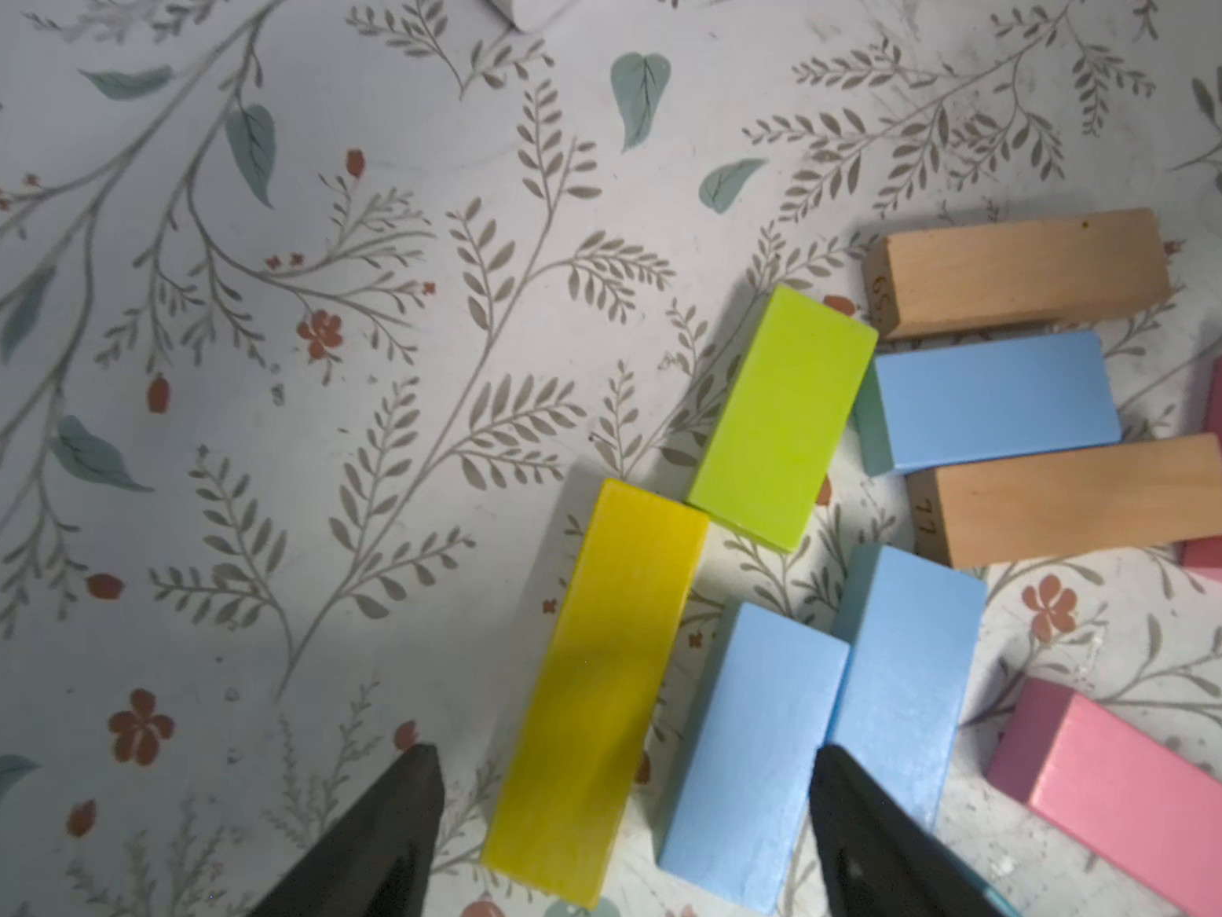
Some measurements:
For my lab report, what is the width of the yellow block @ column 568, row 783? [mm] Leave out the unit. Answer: 28
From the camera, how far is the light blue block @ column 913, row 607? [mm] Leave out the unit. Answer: 131
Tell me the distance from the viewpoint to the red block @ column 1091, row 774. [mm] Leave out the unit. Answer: 126
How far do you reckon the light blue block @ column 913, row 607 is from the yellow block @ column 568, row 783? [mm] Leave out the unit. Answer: 93
